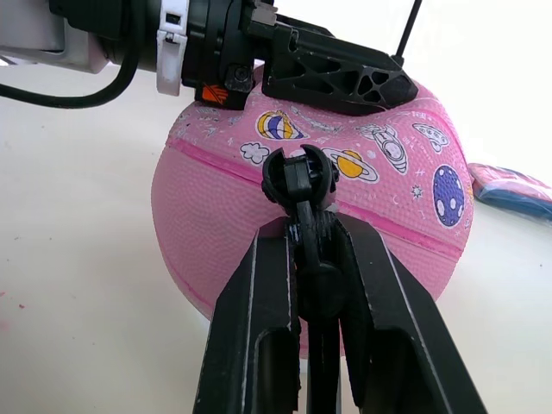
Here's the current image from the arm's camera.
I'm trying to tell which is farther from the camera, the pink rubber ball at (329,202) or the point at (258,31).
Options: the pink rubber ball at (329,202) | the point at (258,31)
the point at (258,31)
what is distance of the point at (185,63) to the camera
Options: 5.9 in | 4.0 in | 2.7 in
5.9 in
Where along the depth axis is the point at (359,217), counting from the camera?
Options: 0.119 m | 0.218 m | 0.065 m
0.119 m
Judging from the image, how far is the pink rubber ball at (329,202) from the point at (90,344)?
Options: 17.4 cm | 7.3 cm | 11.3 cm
17.4 cm
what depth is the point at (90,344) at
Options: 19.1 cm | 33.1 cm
19.1 cm
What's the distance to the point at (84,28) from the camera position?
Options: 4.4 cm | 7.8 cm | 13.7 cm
13.7 cm
